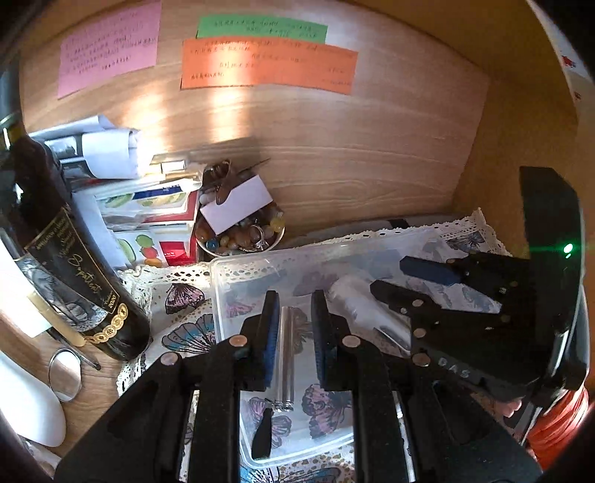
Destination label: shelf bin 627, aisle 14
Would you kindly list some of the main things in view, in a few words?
Dark bottle, plastic container, bowl of trinkets, paper notes, robot grippers

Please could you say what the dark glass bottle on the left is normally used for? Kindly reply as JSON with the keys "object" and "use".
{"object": "dark glass bottle", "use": "holding and pouring a drink"}

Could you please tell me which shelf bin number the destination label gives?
The label gives shelf bin 627.

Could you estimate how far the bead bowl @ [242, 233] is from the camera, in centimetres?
24.3

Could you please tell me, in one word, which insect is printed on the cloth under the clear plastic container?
Butterfly

